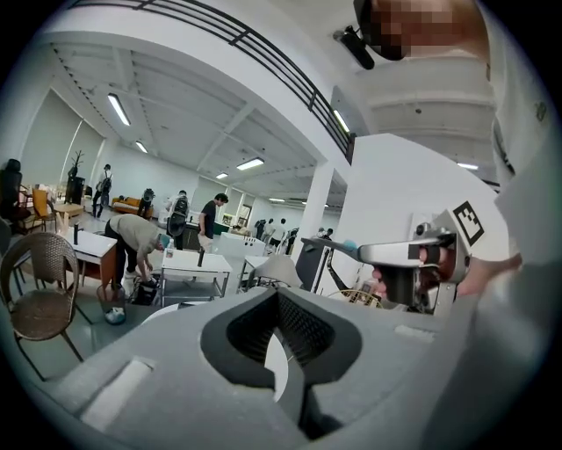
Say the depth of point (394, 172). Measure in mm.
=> 2066 mm
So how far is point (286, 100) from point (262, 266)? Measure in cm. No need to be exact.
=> 203 cm
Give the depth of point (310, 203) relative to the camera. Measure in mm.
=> 2193 mm
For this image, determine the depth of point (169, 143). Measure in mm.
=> 3117 mm
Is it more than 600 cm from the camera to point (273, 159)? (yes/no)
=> no
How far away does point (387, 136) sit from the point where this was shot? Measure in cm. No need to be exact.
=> 219 cm
